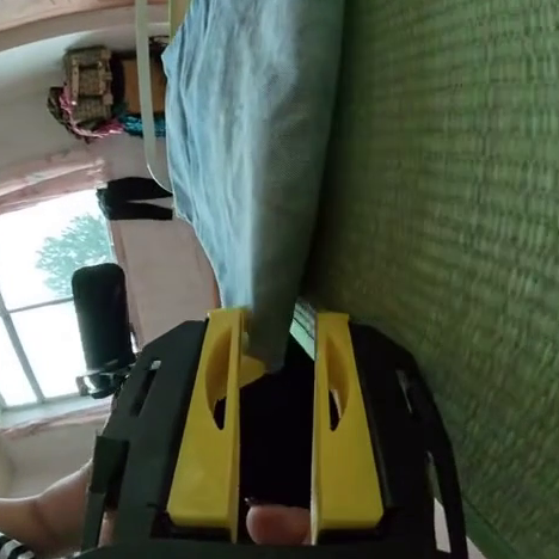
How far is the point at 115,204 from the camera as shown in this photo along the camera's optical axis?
2992 millimetres

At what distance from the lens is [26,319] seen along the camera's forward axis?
3.165 meters

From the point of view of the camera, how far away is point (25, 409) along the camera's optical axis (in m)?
3.380

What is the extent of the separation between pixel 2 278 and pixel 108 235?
1.324m

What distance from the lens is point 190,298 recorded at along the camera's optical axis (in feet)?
11.515

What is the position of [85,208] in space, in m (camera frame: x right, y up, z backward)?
(-1.932, 0.756, -3.026)

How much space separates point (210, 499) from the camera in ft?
0.187

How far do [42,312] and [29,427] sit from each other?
1.492 metres

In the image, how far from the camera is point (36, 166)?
8.272 feet

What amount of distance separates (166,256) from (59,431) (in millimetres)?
2590

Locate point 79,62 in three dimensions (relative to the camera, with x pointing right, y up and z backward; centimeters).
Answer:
(-133.3, 151.9, -180.5)

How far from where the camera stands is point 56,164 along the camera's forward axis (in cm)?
259.8

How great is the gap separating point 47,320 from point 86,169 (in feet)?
5.789

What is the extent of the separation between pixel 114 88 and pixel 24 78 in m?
0.881

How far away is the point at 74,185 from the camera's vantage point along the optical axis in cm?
276.3

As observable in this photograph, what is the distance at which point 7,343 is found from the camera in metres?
3.165

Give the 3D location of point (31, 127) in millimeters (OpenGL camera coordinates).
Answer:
(-2221, 1458, -2419)

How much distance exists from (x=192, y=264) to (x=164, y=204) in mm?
678
